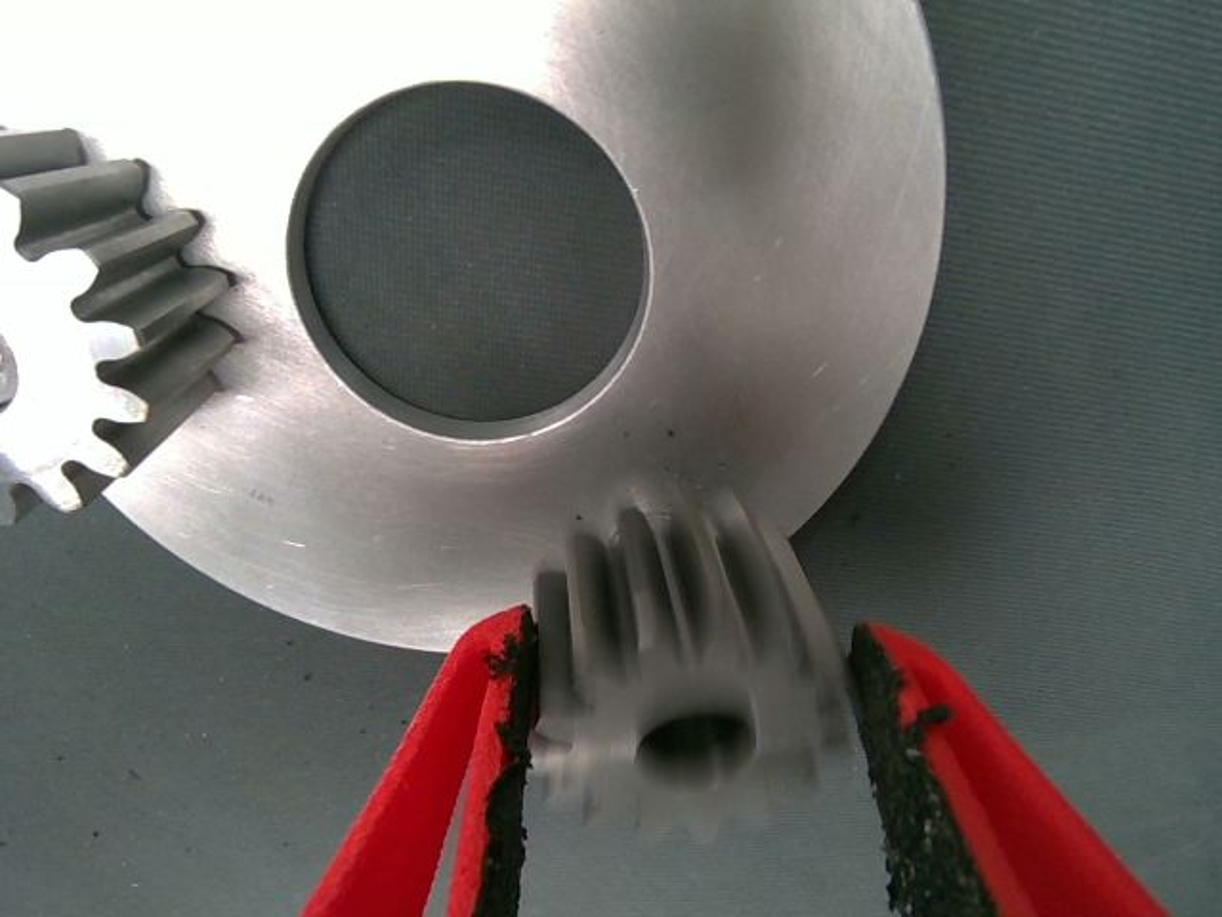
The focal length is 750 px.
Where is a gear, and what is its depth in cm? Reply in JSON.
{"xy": [107, 344], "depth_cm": 7.7}
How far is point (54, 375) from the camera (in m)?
0.08
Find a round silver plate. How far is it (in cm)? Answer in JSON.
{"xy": [770, 132], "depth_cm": 9.9}
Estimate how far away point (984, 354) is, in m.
0.12
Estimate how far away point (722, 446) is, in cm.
12.1
